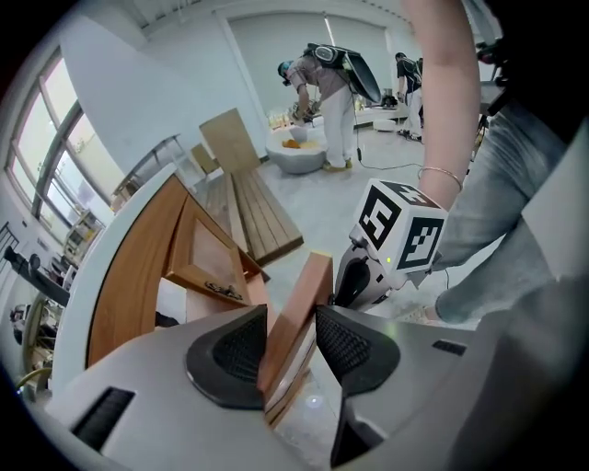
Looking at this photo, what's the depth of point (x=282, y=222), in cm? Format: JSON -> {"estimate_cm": 102.9}
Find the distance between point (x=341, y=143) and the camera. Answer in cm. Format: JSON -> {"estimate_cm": 121.8}
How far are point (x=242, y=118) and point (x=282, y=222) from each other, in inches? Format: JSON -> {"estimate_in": 74.4}
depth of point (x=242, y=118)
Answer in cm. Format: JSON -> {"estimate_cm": 162.7}
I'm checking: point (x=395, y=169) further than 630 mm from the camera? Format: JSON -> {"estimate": true}
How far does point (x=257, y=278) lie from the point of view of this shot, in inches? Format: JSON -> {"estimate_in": 29.4}
